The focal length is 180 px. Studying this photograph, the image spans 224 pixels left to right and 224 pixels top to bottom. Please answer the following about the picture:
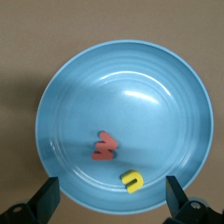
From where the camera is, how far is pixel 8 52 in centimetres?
20.1

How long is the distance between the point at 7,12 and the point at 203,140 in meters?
0.26

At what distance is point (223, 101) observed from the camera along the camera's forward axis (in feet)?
0.72

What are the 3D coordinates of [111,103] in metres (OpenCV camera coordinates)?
(0.000, -0.010, 0.210)

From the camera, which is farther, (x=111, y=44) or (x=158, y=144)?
(x=158, y=144)

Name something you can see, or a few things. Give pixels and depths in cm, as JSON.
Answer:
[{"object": "yellow letter", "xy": [132, 181], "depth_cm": 22.3}, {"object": "red letter", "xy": [105, 146], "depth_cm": 21.1}]

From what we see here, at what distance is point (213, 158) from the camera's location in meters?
0.23

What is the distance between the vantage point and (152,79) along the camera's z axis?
0.21 m

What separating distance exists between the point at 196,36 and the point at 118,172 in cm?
18.9

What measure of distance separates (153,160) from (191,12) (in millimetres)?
182

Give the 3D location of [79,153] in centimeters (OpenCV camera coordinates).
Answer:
(-3.8, 4.9, 21.5)

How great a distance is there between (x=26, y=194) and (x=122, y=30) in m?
0.23

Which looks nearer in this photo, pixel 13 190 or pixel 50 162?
pixel 50 162

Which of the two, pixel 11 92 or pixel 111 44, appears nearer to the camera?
pixel 111 44

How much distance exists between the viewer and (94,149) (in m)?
0.22

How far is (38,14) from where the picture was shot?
7.76 inches

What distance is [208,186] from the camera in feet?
0.78

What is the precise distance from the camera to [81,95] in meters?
0.20
